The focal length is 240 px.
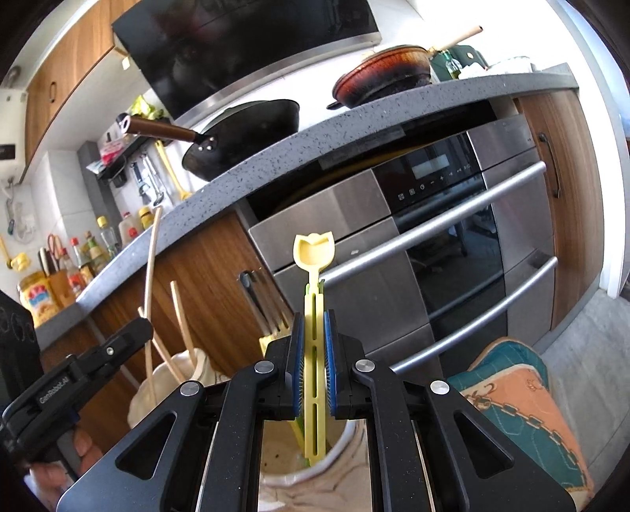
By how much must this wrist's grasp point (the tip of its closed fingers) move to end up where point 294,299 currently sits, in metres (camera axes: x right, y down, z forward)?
(-0.033, 0.023, 0.242)

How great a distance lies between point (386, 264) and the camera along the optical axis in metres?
0.36

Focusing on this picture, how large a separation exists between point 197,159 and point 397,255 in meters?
0.48

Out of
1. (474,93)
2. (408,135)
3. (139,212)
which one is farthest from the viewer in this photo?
(139,212)

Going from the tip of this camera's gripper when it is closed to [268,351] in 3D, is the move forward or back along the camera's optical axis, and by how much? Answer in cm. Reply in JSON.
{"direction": "back", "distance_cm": 3.8}

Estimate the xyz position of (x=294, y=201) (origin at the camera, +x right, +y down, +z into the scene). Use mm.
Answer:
(-31, -88, 352)

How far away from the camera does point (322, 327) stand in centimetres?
11.8

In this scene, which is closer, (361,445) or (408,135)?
(361,445)

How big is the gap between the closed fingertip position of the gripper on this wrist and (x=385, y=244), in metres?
0.21

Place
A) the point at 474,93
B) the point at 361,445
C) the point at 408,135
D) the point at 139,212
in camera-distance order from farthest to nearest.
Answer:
1. the point at 139,212
2. the point at 408,135
3. the point at 474,93
4. the point at 361,445

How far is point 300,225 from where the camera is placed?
343mm

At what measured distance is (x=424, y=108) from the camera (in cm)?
27.3

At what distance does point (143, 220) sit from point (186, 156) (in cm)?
50.2

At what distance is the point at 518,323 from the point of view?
415 mm

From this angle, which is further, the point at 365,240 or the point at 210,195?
the point at 365,240

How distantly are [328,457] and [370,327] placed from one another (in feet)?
1.07

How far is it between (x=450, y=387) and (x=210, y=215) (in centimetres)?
32.3

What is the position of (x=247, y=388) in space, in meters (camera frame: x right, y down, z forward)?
(-0.022, 0.041, 0.068)

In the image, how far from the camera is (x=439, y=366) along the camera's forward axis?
0.41m

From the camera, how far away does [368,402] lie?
0.07 metres

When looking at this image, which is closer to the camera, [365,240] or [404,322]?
[365,240]

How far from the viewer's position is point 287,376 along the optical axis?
3.05 inches

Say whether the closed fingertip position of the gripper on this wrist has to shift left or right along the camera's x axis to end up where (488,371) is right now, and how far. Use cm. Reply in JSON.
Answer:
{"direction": "right", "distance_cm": 16.4}

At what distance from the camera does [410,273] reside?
0.37m

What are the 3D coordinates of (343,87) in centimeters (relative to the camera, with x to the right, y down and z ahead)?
(7.3, -45.5, 52.0)

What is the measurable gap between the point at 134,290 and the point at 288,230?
31.7 cm

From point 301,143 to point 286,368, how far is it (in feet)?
0.91
